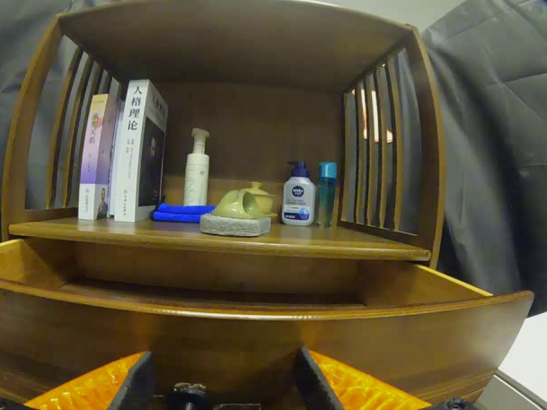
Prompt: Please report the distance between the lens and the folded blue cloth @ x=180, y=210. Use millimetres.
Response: The camera is 465 mm from the folded blue cloth @ x=180, y=210.

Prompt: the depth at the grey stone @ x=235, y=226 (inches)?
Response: Maybe 13.1 in.

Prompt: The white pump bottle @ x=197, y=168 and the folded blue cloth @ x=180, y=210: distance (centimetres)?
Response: Estimated: 10.4 cm.

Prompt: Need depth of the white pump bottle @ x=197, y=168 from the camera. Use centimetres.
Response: I'd estimate 52.0 cm.

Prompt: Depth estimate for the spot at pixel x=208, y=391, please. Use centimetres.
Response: Roughly 12.8 cm.

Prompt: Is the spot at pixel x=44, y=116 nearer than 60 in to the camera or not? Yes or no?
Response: yes

